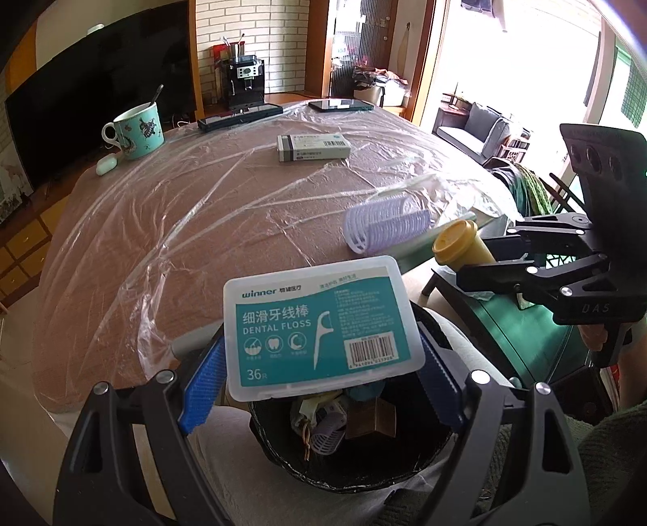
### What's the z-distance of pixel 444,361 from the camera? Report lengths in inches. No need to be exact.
3 inches

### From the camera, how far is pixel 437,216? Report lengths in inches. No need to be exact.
10 inches

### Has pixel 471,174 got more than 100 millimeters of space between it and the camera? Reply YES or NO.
YES

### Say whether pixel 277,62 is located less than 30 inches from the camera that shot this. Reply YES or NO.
NO

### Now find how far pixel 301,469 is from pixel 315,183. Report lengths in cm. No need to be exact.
30 centimeters

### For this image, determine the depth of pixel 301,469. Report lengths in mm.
176 millimeters

